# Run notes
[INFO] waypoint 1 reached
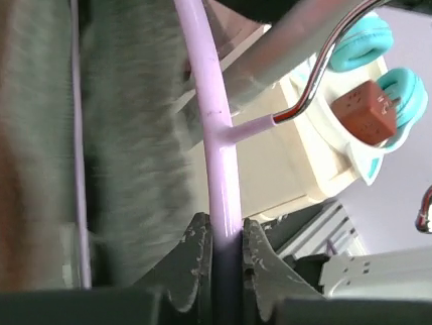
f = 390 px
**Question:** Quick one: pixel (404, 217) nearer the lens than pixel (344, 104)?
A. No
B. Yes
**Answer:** A

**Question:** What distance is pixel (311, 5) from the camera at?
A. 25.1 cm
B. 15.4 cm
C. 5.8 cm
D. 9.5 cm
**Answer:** B

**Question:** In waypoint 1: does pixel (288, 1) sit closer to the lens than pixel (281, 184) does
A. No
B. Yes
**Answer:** B

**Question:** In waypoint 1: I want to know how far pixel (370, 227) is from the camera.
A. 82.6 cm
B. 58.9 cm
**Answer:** A

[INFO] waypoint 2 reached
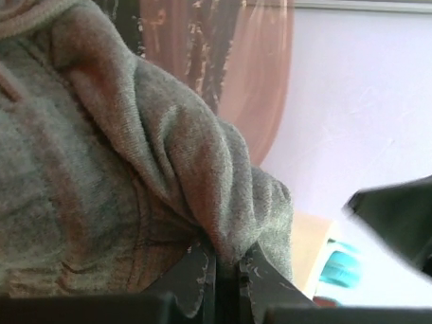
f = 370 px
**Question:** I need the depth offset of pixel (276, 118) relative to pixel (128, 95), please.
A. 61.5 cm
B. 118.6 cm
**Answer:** A

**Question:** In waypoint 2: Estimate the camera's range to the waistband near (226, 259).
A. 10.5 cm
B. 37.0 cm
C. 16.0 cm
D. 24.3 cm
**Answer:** A

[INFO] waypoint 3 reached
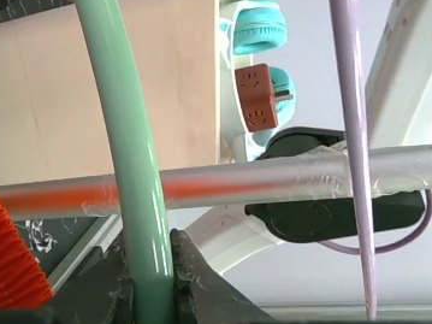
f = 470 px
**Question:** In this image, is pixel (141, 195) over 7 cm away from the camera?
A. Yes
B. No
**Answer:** A

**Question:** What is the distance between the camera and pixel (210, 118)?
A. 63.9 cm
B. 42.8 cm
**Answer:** B

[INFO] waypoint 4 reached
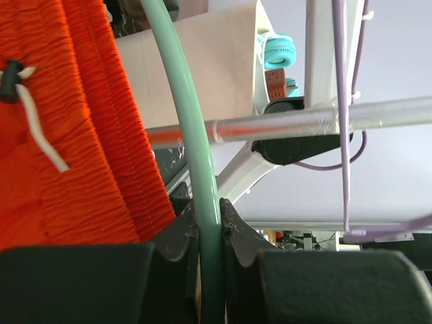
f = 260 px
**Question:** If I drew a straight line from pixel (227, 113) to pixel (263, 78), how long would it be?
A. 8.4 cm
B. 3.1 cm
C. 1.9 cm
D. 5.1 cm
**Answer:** A

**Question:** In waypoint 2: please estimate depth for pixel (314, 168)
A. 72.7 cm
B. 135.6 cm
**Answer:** A

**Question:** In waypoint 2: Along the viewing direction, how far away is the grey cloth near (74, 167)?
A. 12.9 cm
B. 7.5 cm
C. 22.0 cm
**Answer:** A

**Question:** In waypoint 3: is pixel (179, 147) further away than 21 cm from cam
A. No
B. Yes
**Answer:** B

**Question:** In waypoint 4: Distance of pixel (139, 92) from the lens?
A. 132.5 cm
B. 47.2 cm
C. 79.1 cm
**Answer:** B

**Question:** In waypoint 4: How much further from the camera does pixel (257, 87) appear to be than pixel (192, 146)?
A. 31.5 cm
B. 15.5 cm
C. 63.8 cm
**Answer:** A

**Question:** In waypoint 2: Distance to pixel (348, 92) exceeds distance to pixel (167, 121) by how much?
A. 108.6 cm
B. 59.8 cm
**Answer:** B

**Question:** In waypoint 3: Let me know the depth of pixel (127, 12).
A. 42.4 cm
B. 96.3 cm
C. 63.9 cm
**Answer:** A

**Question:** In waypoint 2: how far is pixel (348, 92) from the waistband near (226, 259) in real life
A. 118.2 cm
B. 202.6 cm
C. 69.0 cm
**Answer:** C

